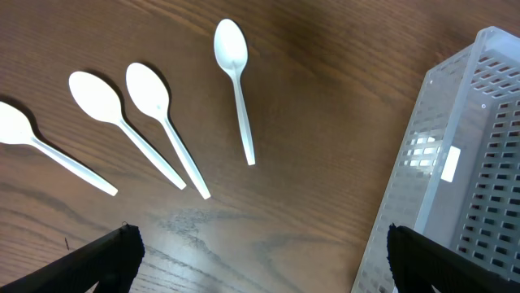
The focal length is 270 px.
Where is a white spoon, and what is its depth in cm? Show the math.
Location: (96, 98)
Edges: (72, 73), (185, 186)
Size in pixels = √((185 - 72)² + (186 - 73)²) = 160 px
Real size ≈ 17.2 cm
Distance from the camera = focal length × real size / size in pixels = 270 × 17.2 / 160 = 29.0 cm
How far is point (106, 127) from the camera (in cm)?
29.3
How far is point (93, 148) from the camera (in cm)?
29.0
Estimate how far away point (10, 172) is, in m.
0.279
